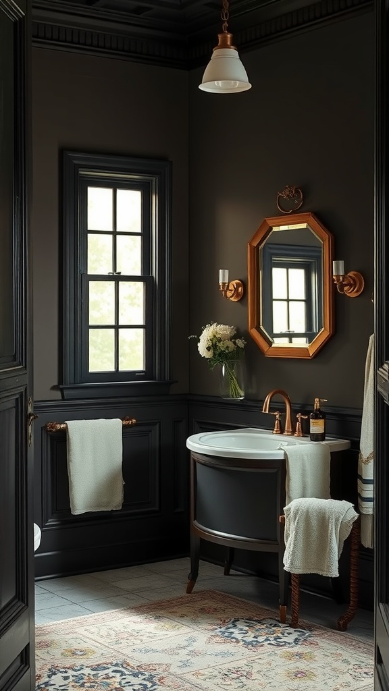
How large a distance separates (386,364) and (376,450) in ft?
1.10

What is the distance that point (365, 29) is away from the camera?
13.6ft

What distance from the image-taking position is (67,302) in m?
4.94

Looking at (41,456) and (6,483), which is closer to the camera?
(6,483)

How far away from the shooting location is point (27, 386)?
274cm

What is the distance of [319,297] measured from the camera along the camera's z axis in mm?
4422

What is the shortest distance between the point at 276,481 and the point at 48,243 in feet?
6.19

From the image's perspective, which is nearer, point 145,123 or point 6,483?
point 6,483

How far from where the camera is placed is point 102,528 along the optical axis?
16.7ft

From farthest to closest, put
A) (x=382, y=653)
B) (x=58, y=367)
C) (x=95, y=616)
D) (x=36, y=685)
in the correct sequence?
1. (x=58, y=367)
2. (x=95, y=616)
3. (x=36, y=685)
4. (x=382, y=653)

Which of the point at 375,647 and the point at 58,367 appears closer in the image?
the point at 375,647

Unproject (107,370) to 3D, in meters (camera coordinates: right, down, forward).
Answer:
(-0.52, 0.15, 5.15)

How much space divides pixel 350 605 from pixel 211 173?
8.55ft

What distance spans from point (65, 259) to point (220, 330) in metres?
0.96

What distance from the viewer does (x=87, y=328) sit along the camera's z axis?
5.03 meters

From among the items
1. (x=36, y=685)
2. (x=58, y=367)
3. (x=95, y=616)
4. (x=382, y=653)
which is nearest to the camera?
(x=382, y=653)

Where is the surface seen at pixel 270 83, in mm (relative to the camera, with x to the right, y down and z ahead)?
(413, -1427, 4746)

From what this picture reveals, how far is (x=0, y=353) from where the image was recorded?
249 centimetres

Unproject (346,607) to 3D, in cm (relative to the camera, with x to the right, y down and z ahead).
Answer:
(74, 128, 425)

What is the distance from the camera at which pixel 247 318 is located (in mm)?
4926

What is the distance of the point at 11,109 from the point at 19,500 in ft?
3.93

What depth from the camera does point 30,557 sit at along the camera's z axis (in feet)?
9.11

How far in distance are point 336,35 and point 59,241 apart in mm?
1849
